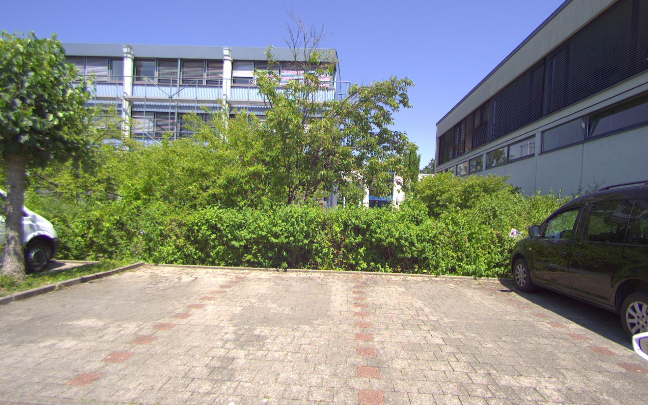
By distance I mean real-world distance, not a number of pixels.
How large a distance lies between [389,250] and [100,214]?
690cm

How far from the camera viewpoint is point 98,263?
6725 millimetres

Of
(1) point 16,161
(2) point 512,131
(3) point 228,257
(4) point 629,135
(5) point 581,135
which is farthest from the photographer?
(2) point 512,131

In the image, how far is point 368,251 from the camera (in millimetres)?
7674

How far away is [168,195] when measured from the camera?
9.71 meters

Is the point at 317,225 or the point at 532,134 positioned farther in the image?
the point at 532,134

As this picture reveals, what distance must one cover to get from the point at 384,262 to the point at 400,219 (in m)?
1.04

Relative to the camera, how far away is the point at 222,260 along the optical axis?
26.1 ft

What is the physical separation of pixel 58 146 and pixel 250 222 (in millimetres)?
3674

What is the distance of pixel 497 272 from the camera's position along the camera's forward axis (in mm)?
7726

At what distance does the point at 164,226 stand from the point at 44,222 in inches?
90.2

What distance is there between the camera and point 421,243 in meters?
7.33

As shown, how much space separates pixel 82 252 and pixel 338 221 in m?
6.47

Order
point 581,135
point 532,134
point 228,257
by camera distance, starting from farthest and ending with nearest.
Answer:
1. point 532,134
2. point 581,135
3. point 228,257

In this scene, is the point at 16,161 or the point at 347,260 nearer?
the point at 16,161

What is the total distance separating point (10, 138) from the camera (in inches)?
194

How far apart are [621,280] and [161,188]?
10.3 metres

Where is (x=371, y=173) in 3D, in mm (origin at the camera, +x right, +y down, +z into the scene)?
(1328, -884, 9778)

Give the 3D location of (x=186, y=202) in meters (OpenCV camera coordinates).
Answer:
(-3.83, -0.06, 9.10)

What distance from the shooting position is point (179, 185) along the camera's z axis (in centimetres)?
891

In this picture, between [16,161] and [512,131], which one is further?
[512,131]

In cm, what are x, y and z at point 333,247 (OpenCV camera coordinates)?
(16, 99, 794)

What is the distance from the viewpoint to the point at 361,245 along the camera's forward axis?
7.80m
